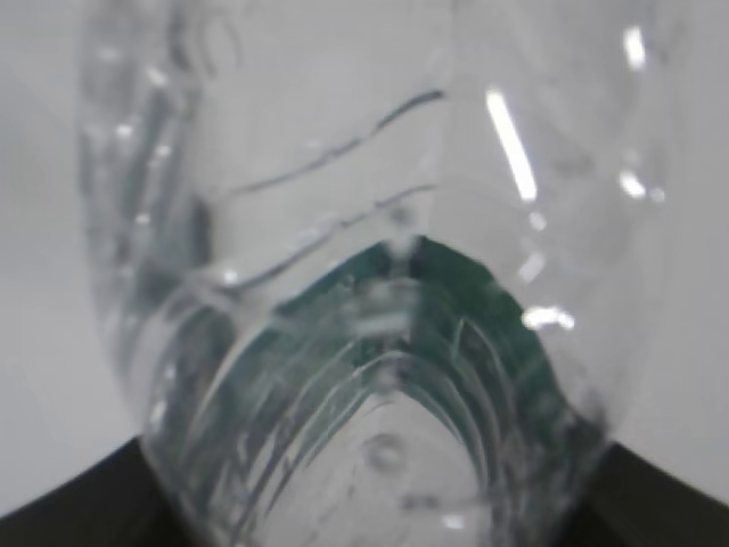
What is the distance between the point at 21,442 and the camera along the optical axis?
0.335 meters

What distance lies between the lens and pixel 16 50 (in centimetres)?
23.8

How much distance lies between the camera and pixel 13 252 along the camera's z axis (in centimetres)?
27.7

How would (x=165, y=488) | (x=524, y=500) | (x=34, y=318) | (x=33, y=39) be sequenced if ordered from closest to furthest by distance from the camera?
(x=165, y=488) → (x=524, y=500) → (x=33, y=39) → (x=34, y=318)

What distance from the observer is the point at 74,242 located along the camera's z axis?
306mm

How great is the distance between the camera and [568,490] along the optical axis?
0.075 meters

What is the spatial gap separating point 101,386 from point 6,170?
0.567 ft

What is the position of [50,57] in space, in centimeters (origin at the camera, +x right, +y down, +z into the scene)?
(-14.1, -8.7, 25.1)

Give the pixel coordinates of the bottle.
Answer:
(365, 343)

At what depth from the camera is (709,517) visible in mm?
63

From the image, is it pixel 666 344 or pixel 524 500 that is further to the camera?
pixel 666 344

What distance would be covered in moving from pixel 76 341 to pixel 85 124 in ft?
0.443

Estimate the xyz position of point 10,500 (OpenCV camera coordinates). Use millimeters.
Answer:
(-220, 154, 347)

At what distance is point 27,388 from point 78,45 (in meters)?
0.193

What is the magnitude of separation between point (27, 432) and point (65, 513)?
32.8 cm

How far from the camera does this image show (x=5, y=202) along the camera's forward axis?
0.862ft

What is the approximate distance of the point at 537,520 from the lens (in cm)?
8.5

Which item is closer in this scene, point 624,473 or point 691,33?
point 624,473
